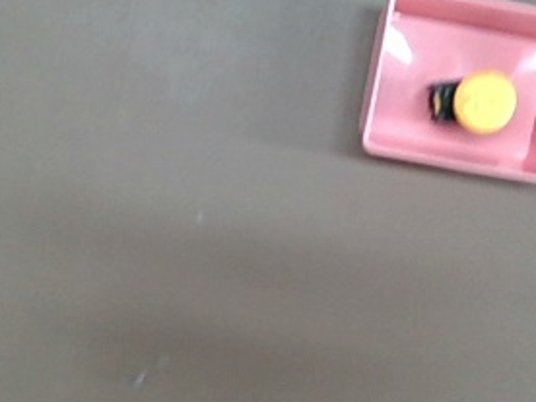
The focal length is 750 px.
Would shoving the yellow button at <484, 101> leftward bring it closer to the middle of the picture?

yes

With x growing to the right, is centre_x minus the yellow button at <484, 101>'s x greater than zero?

no

